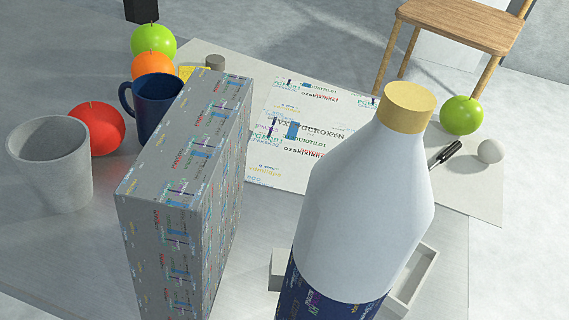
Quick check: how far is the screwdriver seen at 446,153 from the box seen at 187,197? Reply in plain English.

~0.525 m

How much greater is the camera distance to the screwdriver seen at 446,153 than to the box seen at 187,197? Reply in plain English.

The gap is 0.402 m.

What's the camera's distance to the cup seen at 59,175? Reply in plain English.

I'd estimate 0.456 m.

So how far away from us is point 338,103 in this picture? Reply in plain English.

I'd estimate 0.769 m.

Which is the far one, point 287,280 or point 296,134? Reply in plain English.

I'd go with point 296,134.

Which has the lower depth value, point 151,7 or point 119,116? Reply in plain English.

I'd say point 119,116.

